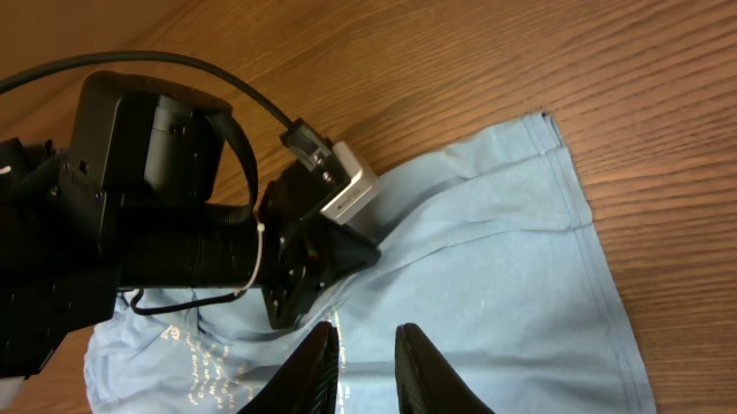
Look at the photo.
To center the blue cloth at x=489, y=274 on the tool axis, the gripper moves 10.4 centimeters to the right and 11.3 centimeters down.
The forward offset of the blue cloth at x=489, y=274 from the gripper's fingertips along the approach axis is 19.2 centimeters.
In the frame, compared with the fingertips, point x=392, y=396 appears lower.
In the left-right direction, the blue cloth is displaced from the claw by 10.4 centimeters to the right.
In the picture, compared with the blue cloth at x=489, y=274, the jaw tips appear lower.
